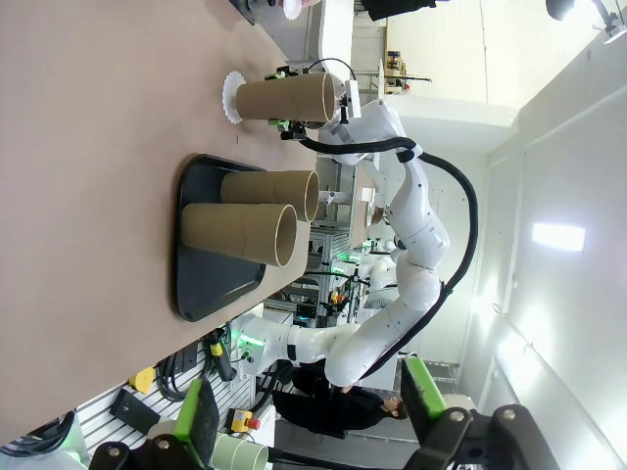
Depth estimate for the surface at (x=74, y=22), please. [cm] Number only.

24.2

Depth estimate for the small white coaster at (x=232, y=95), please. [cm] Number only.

61.4

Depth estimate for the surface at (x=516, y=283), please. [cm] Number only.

326.2

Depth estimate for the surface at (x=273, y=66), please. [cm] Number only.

78.5

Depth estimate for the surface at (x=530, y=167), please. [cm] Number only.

323.2

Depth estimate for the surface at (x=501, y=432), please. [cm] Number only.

8.3

